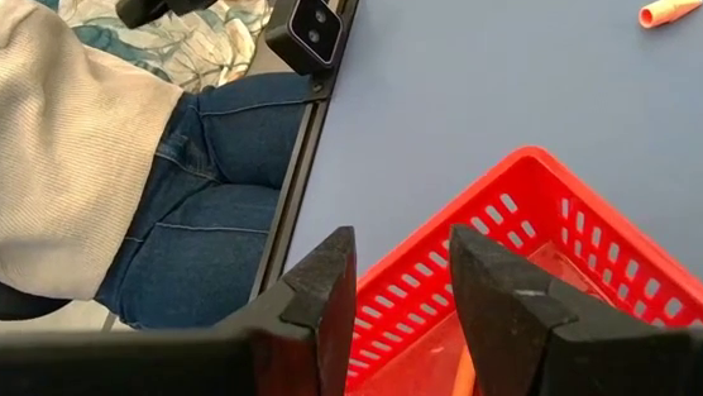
The gap between the jaw tips and the red basket at (530, 204) is about 8 centimeters.
